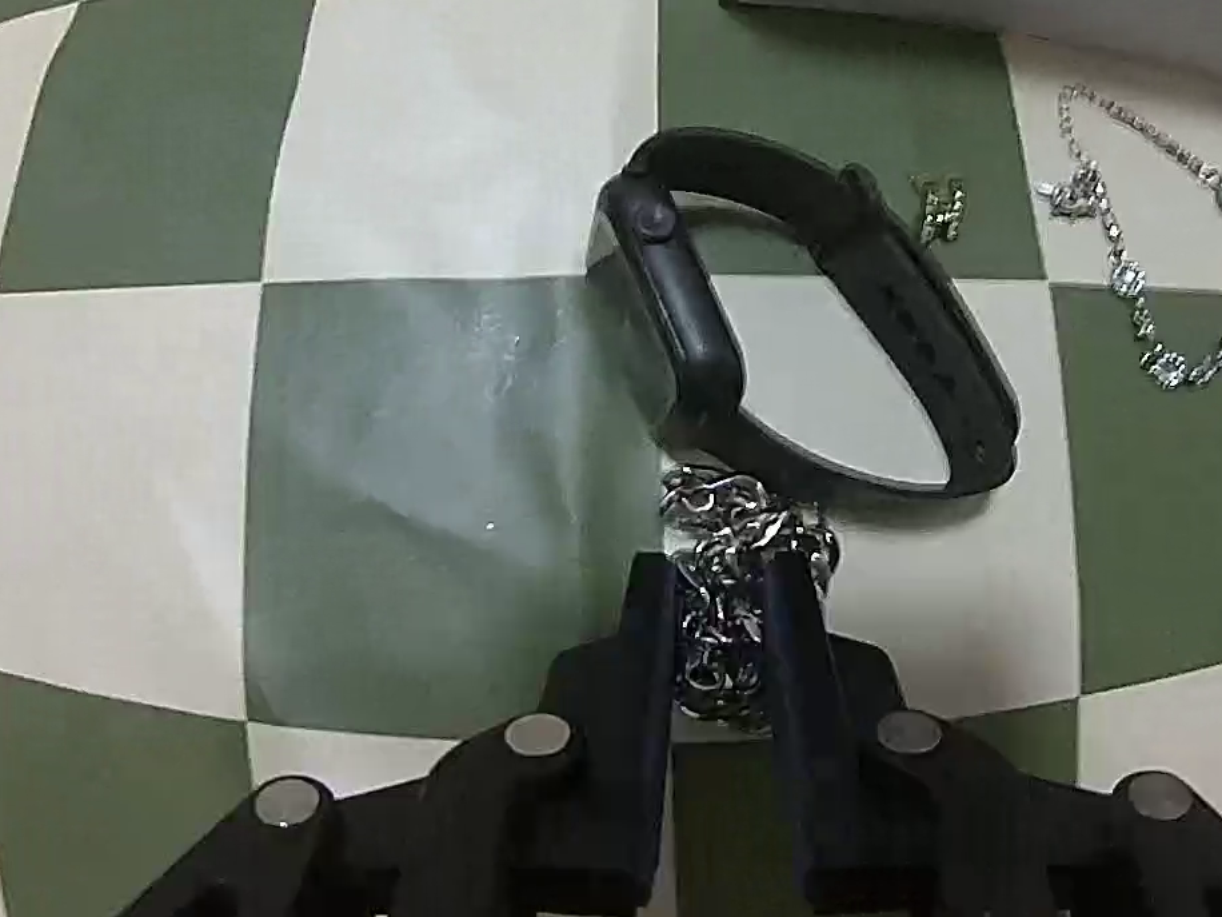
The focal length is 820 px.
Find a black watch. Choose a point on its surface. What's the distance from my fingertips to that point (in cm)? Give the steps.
Where the fingertips would meet: pixel (712, 573), depth ≈ 13.1 cm
Black watch: pixel (829, 211), depth ≈ 14.0 cm
Ahead = object depth - fingertip depth = 14.0 - 13.1 = 0.9 cm
Right of the fingertips ≈ 2.0 cm
Down from the fingertips ≈ -6.0 cm
Straight-line distance = √(ahead² + right² + down²) = √(0.9² + 2.0² + (-6.0)²) = 6.4 cm
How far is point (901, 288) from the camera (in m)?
0.14
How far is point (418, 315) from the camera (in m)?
0.14
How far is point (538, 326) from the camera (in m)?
0.14
